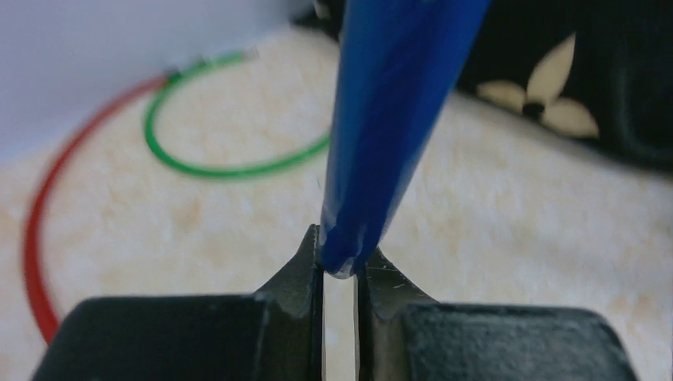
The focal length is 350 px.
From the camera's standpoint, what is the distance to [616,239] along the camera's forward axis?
0.361 m

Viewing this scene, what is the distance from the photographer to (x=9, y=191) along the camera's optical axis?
1.296 ft

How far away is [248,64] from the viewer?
23.74 inches

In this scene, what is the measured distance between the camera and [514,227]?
370 mm

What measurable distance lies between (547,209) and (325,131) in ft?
0.954

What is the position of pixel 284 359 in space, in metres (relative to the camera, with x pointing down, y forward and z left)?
(0.024, 0.049, 0.007)

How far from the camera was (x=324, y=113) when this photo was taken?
0.507 meters

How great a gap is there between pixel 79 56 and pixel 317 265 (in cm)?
56.4

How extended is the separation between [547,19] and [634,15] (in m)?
0.082

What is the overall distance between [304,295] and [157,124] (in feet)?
1.597

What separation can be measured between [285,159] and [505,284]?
0.285 m

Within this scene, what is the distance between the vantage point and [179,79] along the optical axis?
566 mm

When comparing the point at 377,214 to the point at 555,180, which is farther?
the point at 555,180

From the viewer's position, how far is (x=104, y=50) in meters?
0.506

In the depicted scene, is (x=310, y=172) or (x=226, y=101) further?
(x=226, y=101)

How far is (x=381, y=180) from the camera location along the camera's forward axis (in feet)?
0.207

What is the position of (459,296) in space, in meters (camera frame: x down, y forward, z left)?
(0.097, 0.315, -0.114)

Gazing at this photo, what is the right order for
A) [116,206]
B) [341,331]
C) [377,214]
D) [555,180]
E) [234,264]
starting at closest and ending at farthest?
[377,214], [341,331], [234,264], [116,206], [555,180]

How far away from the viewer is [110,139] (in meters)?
0.460

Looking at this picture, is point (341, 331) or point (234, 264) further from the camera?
point (234, 264)

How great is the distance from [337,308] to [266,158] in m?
0.218

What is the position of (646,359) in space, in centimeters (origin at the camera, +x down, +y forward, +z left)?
(14.1, 27.9, -25.7)

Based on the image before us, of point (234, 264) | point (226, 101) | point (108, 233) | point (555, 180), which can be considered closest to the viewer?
point (234, 264)
